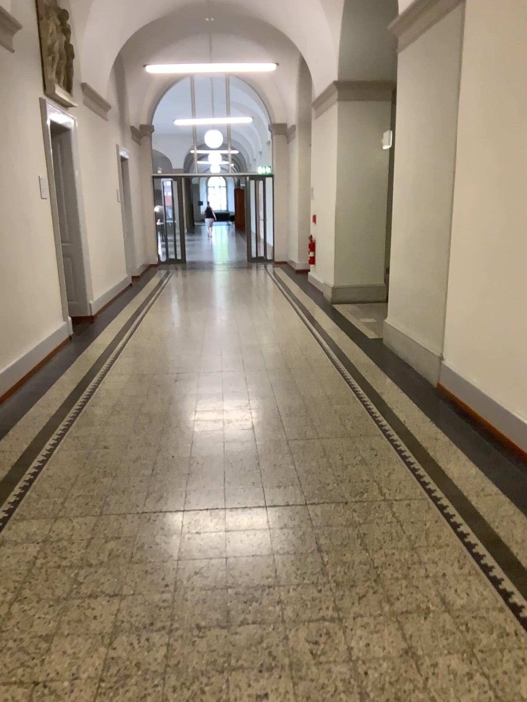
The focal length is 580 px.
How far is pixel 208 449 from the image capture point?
3.54 m

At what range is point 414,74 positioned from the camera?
4555 millimetres

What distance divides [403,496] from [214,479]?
39.4 inches

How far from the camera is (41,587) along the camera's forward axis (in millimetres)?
2275

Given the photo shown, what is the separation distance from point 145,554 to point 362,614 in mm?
942

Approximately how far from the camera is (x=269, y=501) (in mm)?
2908

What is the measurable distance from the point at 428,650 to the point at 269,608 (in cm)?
57

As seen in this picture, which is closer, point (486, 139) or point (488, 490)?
point (488, 490)

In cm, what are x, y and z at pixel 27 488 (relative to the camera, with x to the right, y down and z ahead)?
(-125, 74, 306)

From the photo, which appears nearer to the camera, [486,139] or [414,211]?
[486,139]

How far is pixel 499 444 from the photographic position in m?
3.56

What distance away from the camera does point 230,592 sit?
223 cm

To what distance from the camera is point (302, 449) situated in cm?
352

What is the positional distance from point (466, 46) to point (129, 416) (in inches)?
132

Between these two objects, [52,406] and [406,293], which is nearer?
[52,406]

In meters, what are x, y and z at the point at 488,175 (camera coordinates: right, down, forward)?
(1.41, -1.09, 3.66)

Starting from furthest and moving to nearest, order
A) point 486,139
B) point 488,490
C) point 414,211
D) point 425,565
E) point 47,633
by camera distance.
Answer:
point 414,211 > point 486,139 > point 488,490 > point 425,565 > point 47,633

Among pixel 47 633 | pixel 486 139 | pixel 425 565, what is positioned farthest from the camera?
pixel 486 139

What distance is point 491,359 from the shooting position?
379 cm

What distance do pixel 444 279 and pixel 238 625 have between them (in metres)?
3.22

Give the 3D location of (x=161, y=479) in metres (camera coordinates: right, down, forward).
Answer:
(-0.56, 0.71, 3.14)

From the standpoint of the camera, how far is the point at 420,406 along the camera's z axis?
4168mm

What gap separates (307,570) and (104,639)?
82cm
